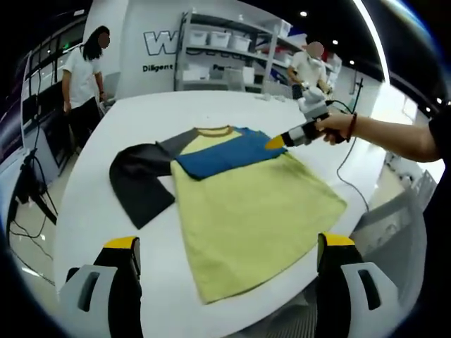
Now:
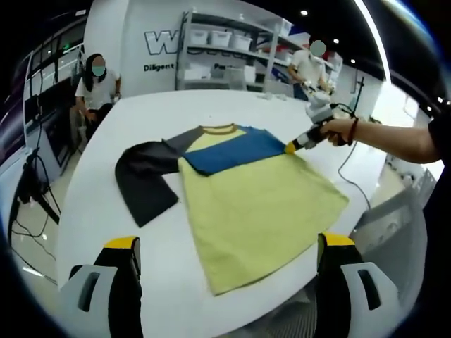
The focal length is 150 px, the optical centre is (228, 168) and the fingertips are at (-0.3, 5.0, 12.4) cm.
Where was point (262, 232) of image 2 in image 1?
[256, 238]
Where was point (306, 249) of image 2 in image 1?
[300, 257]
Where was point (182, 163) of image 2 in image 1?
[175, 166]
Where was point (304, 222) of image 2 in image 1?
[300, 228]
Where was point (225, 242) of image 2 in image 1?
[217, 249]
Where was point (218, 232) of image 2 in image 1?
[210, 238]
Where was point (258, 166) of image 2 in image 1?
[254, 169]
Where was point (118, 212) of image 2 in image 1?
[114, 214]
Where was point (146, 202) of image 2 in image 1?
[141, 204]
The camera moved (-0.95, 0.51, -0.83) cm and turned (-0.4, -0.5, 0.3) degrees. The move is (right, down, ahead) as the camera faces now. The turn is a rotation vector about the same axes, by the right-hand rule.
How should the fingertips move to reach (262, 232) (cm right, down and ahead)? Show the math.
Same point in image 1: (256, 238)
Lens distortion: small
Corrected for the turn = (256, 238) rotated by (0.4, 0.5, -0.3) degrees = (258, 237)
Shift in y = 237 - 232 = 5 px, too small to triangulate
Estimated depth ≈ 22.1 cm
Right of the camera ≈ 5.4 cm
Down from the camera ≈ 10.1 cm
From the fingertips = (right, down, depth) - fingertips = (5.4, 10.1, 22.1) - (-0.3, 5.0, 12.4) = (5.7, 5.1, 9.7) cm
Would the fingertips close on that exact spot? no
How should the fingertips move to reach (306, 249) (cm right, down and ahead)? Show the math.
Same point in image 1: (300, 257)
Lens distortion: too large to triangulate
Estimated depth ≈ 19.8 cm
Right of the camera ≈ 12.8 cm
Down from the camera ≈ 13.4 cm
From the fingertips = (right, down, depth) - fingertips = (12.8, 13.4, 19.8) - (-0.3, 5.0, 12.4) = (13.1, 8.4, 7.4) cm
Would the fingertips close on that exact spot? no
